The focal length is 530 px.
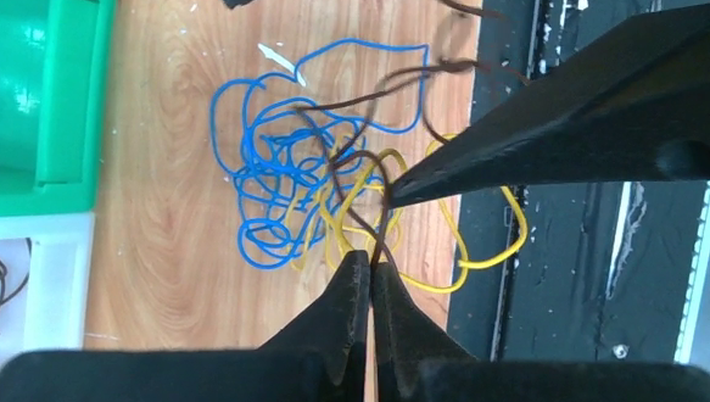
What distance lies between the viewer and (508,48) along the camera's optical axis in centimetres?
30.8

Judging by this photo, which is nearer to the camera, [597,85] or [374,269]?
[597,85]

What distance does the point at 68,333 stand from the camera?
28.3 centimetres

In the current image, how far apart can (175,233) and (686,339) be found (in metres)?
0.334

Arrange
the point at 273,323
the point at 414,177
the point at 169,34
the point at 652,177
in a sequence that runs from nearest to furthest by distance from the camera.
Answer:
the point at 652,177
the point at 414,177
the point at 169,34
the point at 273,323

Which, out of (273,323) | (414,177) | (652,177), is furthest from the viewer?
(273,323)

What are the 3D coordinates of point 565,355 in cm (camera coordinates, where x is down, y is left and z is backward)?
(10.0, -13.8, -33.7)

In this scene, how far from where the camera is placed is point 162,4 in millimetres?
290

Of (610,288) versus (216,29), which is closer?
(216,29)

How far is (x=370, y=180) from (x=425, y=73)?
7.0cm

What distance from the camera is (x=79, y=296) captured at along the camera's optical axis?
28.4 cm

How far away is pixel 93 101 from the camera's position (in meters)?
0.265

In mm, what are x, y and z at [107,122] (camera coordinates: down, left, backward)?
(-44, 138, -299)

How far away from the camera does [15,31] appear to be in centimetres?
28.5

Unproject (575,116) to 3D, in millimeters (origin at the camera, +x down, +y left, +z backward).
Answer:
(-14, -36, -84)

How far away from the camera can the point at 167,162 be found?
0.304 metres

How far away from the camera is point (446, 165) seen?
11.4 centimetres

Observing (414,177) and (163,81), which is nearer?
(414,177)

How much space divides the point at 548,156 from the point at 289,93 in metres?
0.227

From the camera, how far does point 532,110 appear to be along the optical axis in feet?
0.321

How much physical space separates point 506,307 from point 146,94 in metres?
0.253

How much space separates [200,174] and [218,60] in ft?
0.215
